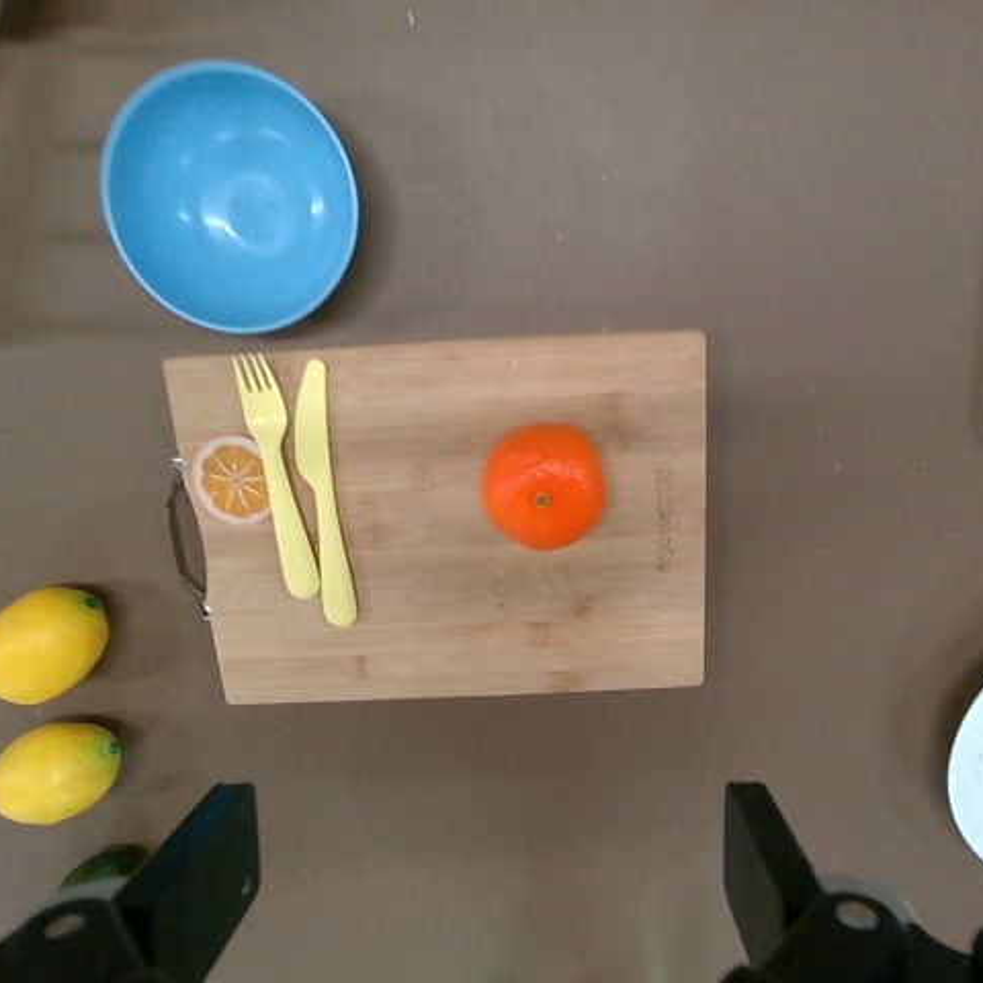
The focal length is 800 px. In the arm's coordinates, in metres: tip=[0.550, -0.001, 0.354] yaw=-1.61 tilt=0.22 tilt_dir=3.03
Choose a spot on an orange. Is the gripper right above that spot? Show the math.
Orange: pixel (543, 480)
Where the gripper would land: (532, 450)
Offset right in the picture ≈ 0.007 m
Offset up in the picture ≈ -0.015 m
Picture right, in the arm's axes = (cos(yaw), sin(yaw)) = (cos(-1.61), sin(-1.61)) = (-0.039, -0.999)
Picture up, in the arm's axes = (-sin(yaw), cos(yaw)) = (0.999, -0.039)
Move = offset right · picture right + offset up · picture up = 0.007 · (-0.039, -0.999) + (-0.015) · (0.999, -0.039) = (-0.015, -0.006) m
Target = tip + move = (0.550, -0.001) + (-0.015, -0.006) = (0.535, -0.007) m
Distance to move = √((-0.015)² + (-0.006)²) = 0.016 m
Lined up (within 0.02 m)? 0.016 < 0.02, so yes
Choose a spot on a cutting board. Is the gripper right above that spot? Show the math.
Cutting board: pixel (469, 613)
Where the gripper would land: (532, 450)
Offset right in the picture ≈ -0.045 m
Offset up in the picture ≈ -0.123 m
Picture right, in the arm's axes = (cos(yaw), sin(yaw)) = (cos(-1.61), sin(-1.61)) = (-0.039, -0.999)
Picture up, in the arm's axes = (-sin(yaw), cos(yaw)) = (0.999, -0.039)
Move = offset right · picture right + offset up · picture up = -0.045 · (-0.039, -0.999) + (-0.123) · (0.999, -0.039) = (-0.121, 0.050) m
Target = tip + move = (0.550, -0.001) + (-0.121, 0.050) = (0.429, 0.049) m
Distance to move = √((-0.121)² + 0.050²) = 0.131 m
Lined up (within 0.02 m)? 0.131 ≥ 0.02, so no
